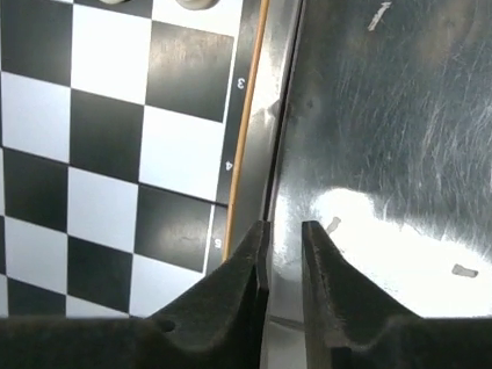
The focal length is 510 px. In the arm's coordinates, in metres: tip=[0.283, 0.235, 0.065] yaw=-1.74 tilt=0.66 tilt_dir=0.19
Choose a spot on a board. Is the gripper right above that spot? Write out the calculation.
Board: pixel (16, 114)
Where the gripper would land: (321, 182)
Offset right in the image ≈ -0.123 m
Offset up in the image ≈ 0.025 m
Image right, in the arm's axes = (cos(yaw), sin(yaw)) = (cos(-1.74), sin(-1.74)) = (-0.168, -0.986)
Image up, in the arm's axes = (-sin(yaw), cos(yaw)) = (0.986, -0.168)
Move = offset right · image right + offset up · image up = -0.123 · (-0.168, -0.986) + 0.025 · (0.986, -0.168) = (0.045, 0.117) m
New position = tip + move = (0.283, 0.235) + (0.045, 0.117) = (0.328, 0.352) m
Length of the move = √(0.045² + 0.117²) = 0.125 m
Lined up (within 0.02 m)? 0.125 ≥ 0.02, so no
